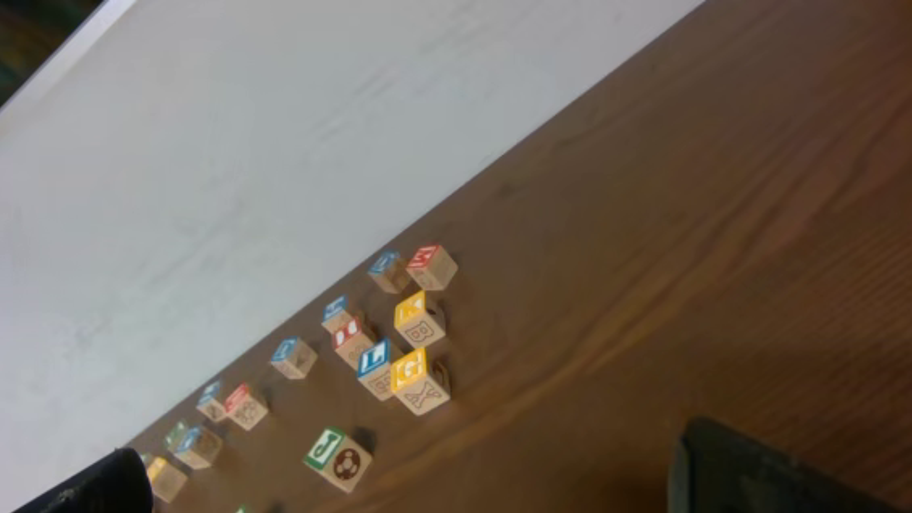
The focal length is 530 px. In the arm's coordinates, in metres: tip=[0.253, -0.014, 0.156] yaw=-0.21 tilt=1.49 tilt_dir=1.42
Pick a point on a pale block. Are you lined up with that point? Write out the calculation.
Pale block: at (420, 381)
Spot straight below the gripper: below the image
Gap right in the image: about -0.079 m
Gap up in the image: about 0.209 m
Image right, in the arm's axes = (cos(yaw), sin(yaw)) = (cos(-0.21), sin(-0.21)) = (0.978, -0.208)
Image up, in the arm's axes = (-sin(yaw), cos(yaw)) = (0.208, 0.978)
Move = gap right * image right + gap up * image up = -0.079 * (0.978, -0.208) + 0.209 * (0.208, 0.978) = (-0.034, 0.221) m
New position = tip + move = (0.253, -0.014) + (-0.034, 0.221) = (0.219, 0.207) m
Length of the move = sqrt((-0.034)^2 + 0.221^2) = 0.224 m
Lined up (within 0.02 m)? 0.224 >= 0.02, so no
